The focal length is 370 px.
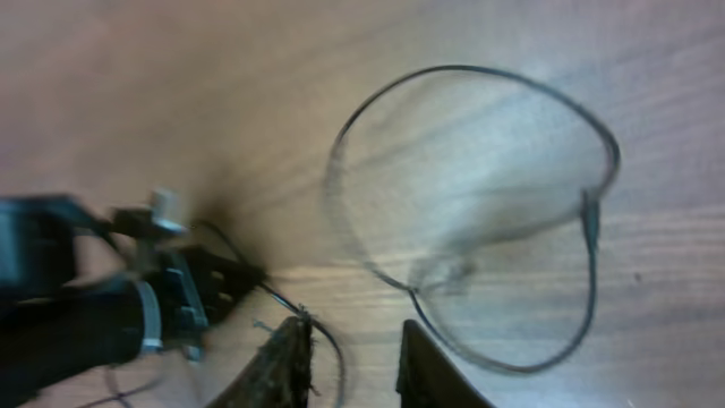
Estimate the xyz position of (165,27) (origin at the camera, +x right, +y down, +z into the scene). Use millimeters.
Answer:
(-231, -208, 434)

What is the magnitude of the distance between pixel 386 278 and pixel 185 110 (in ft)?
0.99

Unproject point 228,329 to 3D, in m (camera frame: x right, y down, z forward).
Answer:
(-0.146, 0.142, 0.408)

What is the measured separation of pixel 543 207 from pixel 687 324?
0.12 m

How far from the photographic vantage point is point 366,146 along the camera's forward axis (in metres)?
0.34

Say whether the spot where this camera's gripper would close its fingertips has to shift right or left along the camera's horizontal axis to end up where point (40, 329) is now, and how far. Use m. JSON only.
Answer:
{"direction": "left", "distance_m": 0.195}

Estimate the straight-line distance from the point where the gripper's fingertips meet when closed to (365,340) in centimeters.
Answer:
27.3

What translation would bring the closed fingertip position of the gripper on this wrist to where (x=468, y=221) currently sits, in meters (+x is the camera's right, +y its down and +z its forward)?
(0.093, -0.018, 0.219)

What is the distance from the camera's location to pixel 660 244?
0.27 metres

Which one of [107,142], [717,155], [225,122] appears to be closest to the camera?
[717,155]

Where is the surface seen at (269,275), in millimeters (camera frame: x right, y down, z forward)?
(-95, 78, 387)

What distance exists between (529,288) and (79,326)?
0.33 metres

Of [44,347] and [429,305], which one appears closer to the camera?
[44,347]

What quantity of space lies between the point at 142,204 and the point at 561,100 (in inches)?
18.39

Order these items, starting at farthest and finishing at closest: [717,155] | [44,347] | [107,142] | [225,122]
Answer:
[107,142] > [225,122] > [717,155] > [44,347]

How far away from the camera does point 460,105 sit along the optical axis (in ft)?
1.03

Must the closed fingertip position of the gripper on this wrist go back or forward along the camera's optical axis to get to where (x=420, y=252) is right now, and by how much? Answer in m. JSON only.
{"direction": "forward", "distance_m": 0.234}

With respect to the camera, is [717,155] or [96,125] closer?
[717,155]

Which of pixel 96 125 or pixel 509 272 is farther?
pixel 96 125

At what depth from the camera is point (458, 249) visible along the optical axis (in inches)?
12.48

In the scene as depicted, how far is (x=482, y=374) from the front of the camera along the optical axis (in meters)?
0.31

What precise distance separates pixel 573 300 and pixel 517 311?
0.04 meters

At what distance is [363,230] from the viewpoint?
34.8 cm

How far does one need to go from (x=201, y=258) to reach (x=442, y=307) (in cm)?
21.1

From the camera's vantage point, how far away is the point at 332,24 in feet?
1.17

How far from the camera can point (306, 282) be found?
0.37m

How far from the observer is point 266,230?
387mm
